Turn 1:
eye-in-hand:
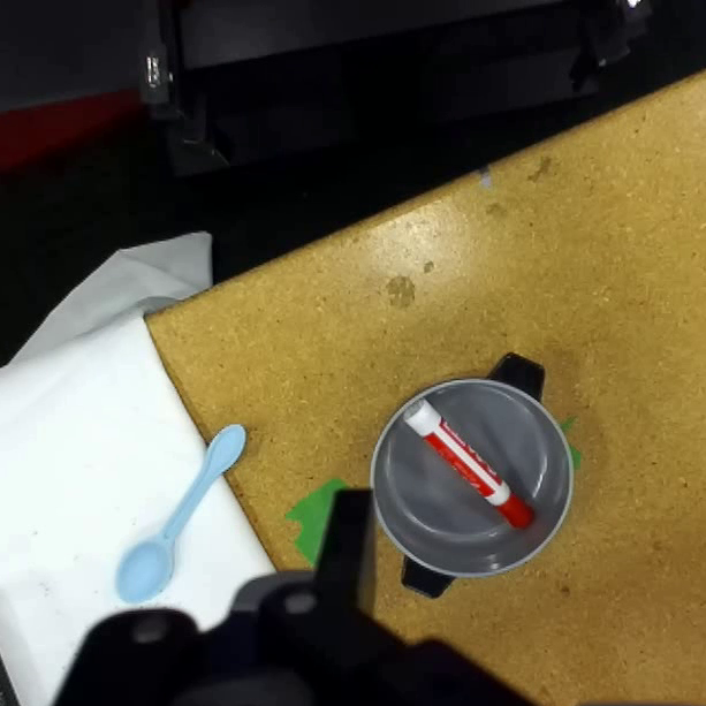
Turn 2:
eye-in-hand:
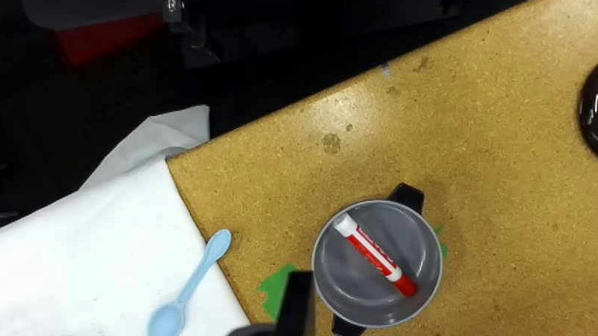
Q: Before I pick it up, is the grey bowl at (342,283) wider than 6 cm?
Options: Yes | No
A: Yes
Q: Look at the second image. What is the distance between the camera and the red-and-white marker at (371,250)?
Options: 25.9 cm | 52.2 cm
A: 52.2 cm
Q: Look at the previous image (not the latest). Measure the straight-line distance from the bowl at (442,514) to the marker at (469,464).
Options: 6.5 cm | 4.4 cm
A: 6.5 cm
